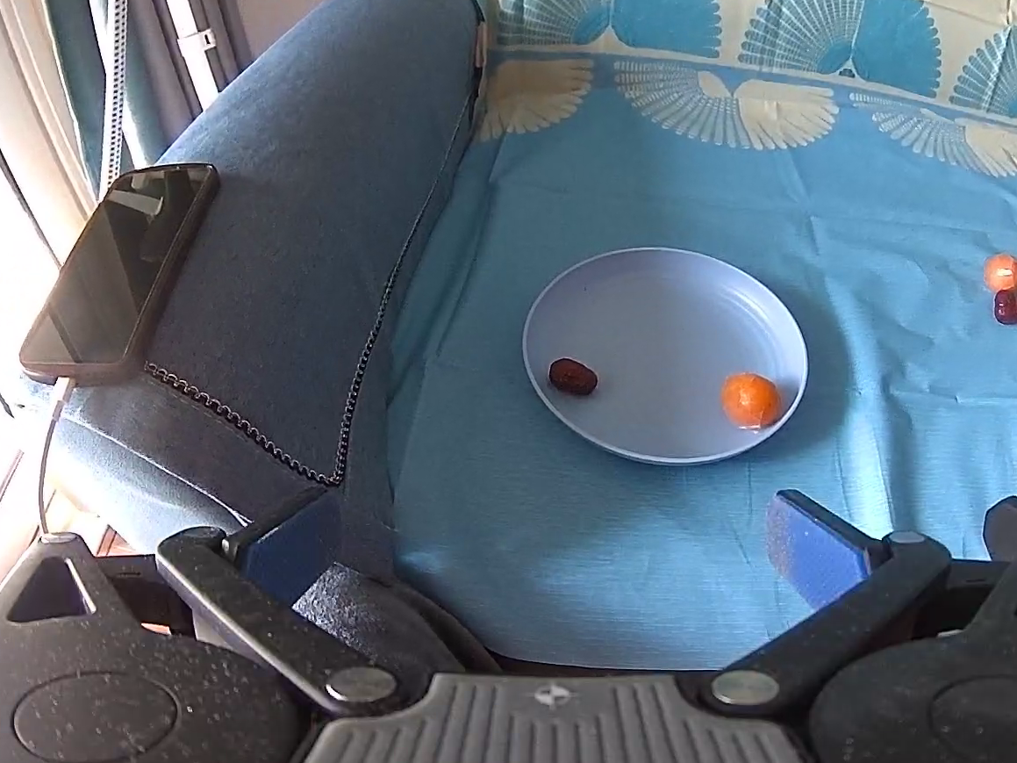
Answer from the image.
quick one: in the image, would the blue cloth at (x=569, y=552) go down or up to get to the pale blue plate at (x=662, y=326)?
up

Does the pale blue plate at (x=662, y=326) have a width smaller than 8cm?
no

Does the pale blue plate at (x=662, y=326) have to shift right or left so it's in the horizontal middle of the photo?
left

